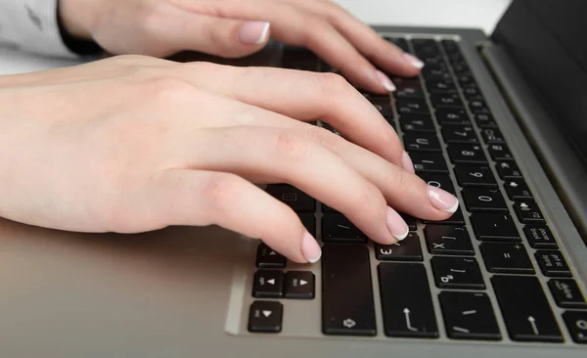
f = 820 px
[request] Is the black key located at (346, 290) more than 6 inches from where the picture was taken?
A) No
B) Yes
[reply] B
[request] For this image, determine the depth of the point at (21, 251).
A) 10 inches
B) 6 inches
[reply] A
[request] What's the z-distance of the point at (280, 219) from the camera?
A) 10 inches
B) 5 inches
C) 2 inches
D) 1 inch
[reply] A
[request] Range to the point at (495, 155)?
A) 9 inches
B) 6 inches
C) 13 inches
[reply] C
[request] What's the as-the-crow-flies distance from the black key located at (346, 290) to the point at (274, 290)? No need to be exact.
[reply] 1 inch
[request] please estimate depth for the point at (274, 290)
A) 10 inches
B) 3 inches
C) 5 inches
D) 1 inch
[reply] A
